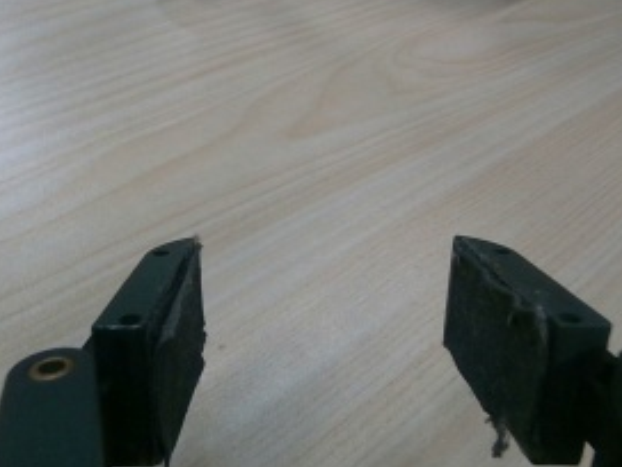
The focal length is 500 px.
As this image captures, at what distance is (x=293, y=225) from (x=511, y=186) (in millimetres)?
85

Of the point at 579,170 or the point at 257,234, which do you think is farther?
the point at 579,170

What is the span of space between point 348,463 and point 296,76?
0.156 metres

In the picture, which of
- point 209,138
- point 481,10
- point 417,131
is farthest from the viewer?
point 481,10

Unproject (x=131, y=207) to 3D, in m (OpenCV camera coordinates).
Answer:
(-0.057, -0.008, 0.155)

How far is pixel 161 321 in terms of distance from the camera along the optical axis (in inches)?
2.95

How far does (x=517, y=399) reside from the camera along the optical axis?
78mm

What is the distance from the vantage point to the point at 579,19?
0.286 meters

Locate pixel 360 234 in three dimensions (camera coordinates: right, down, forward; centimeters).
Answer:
(1.6, 0.0, 16.2)

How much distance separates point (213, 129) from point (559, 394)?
5.79 inches

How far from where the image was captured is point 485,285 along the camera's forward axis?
8.8cm

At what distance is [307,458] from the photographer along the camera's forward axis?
11.5cm

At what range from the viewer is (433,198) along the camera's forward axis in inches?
7.01

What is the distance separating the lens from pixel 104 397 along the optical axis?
2.69 inches

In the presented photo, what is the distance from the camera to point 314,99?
20.5 cm

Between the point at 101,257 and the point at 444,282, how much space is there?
0.103 metres

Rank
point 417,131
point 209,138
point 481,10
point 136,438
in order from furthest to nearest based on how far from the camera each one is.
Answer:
point 481,10 → point 417,131 → point 209,138 → point 136,438

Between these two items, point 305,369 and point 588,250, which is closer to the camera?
point 305,369

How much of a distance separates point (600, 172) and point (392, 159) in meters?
0.085

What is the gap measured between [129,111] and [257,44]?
0.072 meters

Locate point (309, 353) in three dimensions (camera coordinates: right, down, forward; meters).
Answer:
(-0.001, 0.032, 0.133)

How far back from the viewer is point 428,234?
0.547 ft
